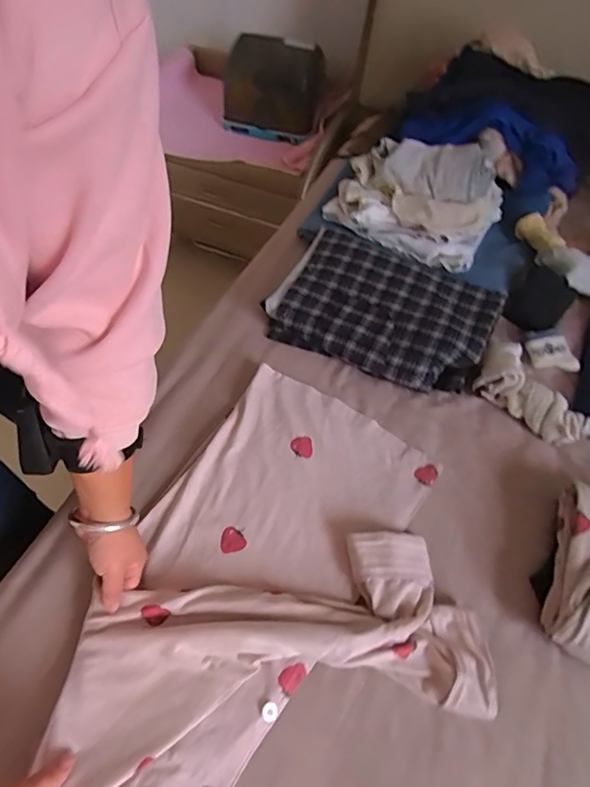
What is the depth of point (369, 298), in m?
0.691
